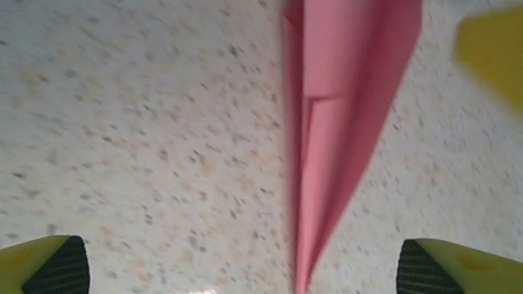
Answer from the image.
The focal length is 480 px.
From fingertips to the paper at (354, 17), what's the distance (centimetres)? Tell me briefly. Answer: 16.2 centimetres away.
